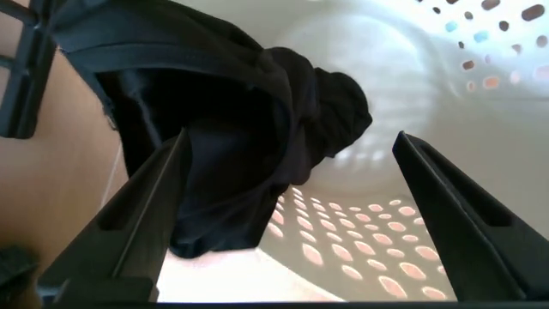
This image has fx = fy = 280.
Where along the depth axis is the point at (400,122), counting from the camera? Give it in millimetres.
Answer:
I'd estimate 466 mm.
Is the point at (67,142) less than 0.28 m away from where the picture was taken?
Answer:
no
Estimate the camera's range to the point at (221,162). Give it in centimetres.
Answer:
Close to 16.2 cm.
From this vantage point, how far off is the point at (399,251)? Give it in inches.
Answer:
I'd estimate 10.8 in.
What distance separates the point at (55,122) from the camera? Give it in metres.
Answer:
Somewhere near 0.495 m.
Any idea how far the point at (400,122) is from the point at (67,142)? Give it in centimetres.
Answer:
Around 58.7 cm, point to point.
